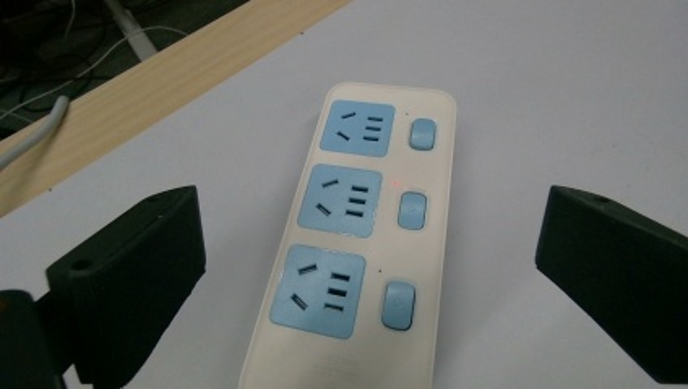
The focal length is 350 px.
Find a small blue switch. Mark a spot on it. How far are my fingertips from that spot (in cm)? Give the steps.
Where the fingertips would meet: pixel (376, 214), depth ≈ 11.2 cm
Small blue switch: pixel (399, 295), depth ≈ 13.9 cm
Ahead = object depth - fingertip depth = 13.9 - 11.2 = 2.7 cm
Right of the fingertips ≈ 1.2 cm
Down from the fingertips ≈ 3.4 cm
Distance = sqrt(ahead^2 + right^2 + down^2) = sqrt(2.7^2 + 1.2^2 + 3.4^2) = 4.5 cm
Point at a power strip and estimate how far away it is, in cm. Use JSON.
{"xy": [344, 334], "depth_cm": 13.5}
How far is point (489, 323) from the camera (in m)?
0.158
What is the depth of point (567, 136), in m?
0.200
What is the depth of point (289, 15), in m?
0.298
